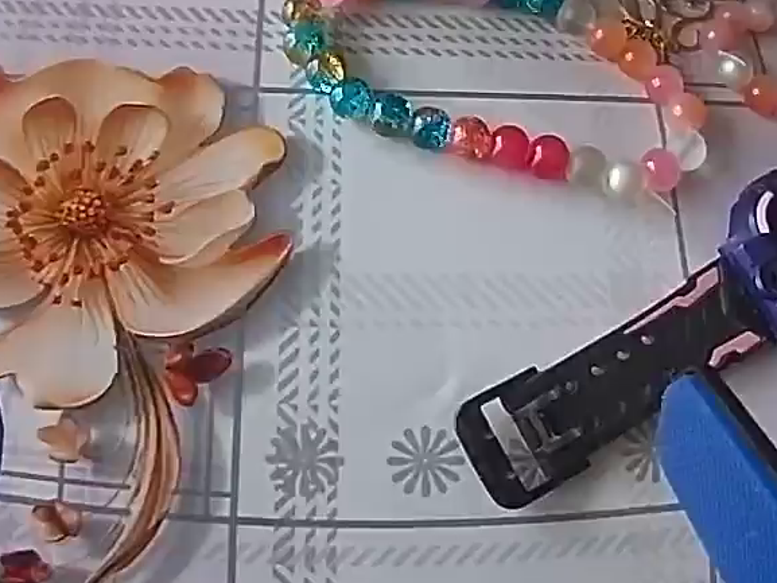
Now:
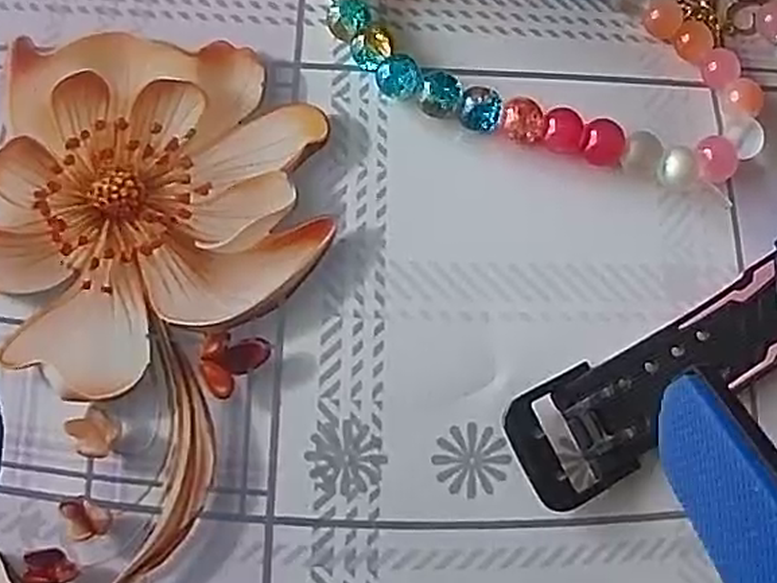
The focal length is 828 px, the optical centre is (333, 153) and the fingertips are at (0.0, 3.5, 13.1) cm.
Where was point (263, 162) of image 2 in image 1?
[223, 181]
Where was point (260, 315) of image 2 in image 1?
[221, 326]
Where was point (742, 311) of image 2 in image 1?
[686, 316]
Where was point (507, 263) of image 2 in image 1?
[457, 273]
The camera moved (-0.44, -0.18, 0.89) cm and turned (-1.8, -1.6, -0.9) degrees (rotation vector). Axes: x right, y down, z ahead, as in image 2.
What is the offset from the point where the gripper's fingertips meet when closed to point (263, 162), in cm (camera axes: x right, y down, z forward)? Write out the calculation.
In image 1: (223, 181)
Lens distortion: small
With the camera's turn undone = (223, 181) rotated by (1.8, 1.6, 0.9) degrees = (246, 153)
Shift in x = 246 - 263 = -17 px
Pixels from centre = 246 - 333 = -87 px
Depth = (focal length × move right - pixels from centre × move ahead) / shift = (828 × (-0.44) - (-87) × 0.89) / (-17) = (-364.32 - (-77.43)) / (-17) = -286.89 / (-17) = 16.9 cm
Right of the camera = (x - centre x) × depth / focal length = (263 - 333) × 16.9 / 828 = -1.4 cm
Down from the camera = (y - centre y) × depth / focal length = (162 - 153) × 16.9 / 828 = 0.2 cm
From the fingertips = (right, down, depth) - fingertips = (-1.4, 0.2, 16.9) - (0.0, 3.5, 13.1) = (-1.4, -3.3, 3.8) cm
Is that point where the fingertips would close? no
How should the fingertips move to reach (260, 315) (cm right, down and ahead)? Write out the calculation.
In image 1: (221, 326)
Lens distortion: small
With the camera's turn undone = (221, 326) rotated by (1.8, 1.6, 0.9) degrees = (243, 297)
Shift in y = 297 - 315 = -18 px
Pixels from centre = 297 - 153 = 144 px
Depth = (focal length × move down - pixels from centre × move ahead) / shift = (828 × (-0.18) - 144 × 0.89) / (-18) = (-149.04 - 128.16) / (-18) = -277.2 / (-18) = 15.4 cm
Right of the camera = (x - centre x) × depth / focal length = (260 - 333) × 15.4 / 828 = -1.4 cm
Down from the camera = (y - centre y) × depth / focal length = (315 - 153) × 15.4 / 828 = 3.0 cm
From the fingertips = (right, down, depth) - fingertips = (-1.4, 3.0, 15.4) - (0.0, 3.5, 13.1) = (-1.4, -0.5, 2.3) cm
Is that point where the fingertips would close? no
